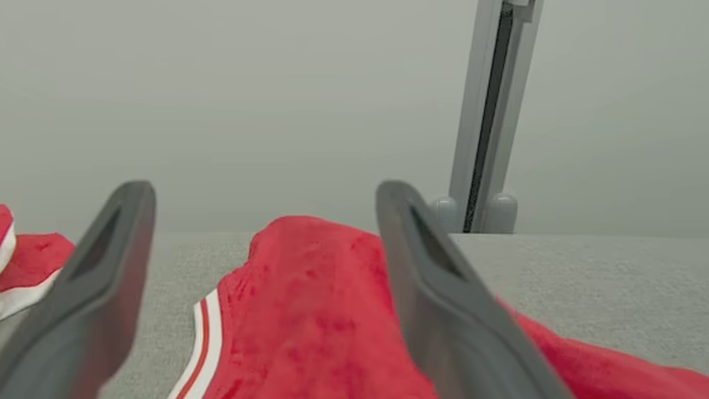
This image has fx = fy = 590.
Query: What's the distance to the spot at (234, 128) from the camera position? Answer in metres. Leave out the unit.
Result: 0.701
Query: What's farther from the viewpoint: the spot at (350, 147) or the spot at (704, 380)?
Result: spot at (350, 147)
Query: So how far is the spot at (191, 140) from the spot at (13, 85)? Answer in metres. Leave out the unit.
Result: 0.215
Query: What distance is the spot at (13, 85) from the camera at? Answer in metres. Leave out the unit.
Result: 0.636
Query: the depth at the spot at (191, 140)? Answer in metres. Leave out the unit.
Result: 0.698
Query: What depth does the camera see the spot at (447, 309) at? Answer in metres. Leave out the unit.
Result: 0.078
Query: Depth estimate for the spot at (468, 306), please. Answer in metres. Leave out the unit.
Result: 0.078
